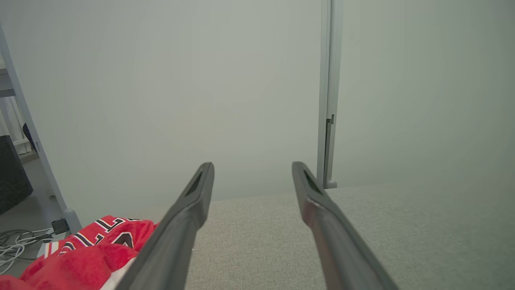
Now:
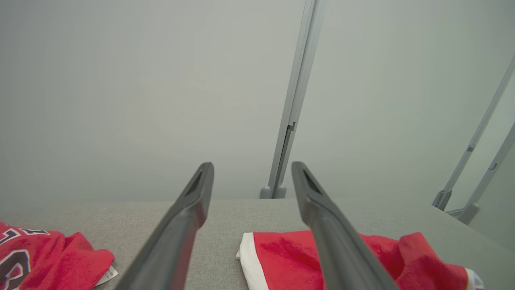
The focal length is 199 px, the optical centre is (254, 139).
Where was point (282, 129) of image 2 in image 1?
[321, 124]
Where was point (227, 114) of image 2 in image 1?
[266, 119]
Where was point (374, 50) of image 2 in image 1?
[405, 26]
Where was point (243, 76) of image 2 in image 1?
[275, 81]
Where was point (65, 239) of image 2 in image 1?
[154, 226]
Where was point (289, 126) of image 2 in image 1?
[328, 120]
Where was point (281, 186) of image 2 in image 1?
[330, 181]
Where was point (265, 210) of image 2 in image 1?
hidden
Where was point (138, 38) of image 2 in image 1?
[184, 69]
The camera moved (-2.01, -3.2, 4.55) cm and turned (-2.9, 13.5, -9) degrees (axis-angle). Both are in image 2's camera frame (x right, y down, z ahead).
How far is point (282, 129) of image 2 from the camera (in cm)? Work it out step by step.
In image 1: (321, 124)
Lens distortion: small
Without the rotation = (321, 124) rotated by (2.9, -13.5, 9) degrees = (274, 121)
Shift in x = 274 − 282 = -8 px, too small to triangulate
Estimated depth ≈ 69.8 cm
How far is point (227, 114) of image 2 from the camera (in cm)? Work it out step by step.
In image 1: (266, 119)
Lens distortion: small
Without the rotation = (266, 119) rotated by (2.9, -13.5, 9) degrees = (223, 107)
Shift in y = 107 − 114 = -7 px, too small to triangulate
Estimated depth ≈ 62.4 cm
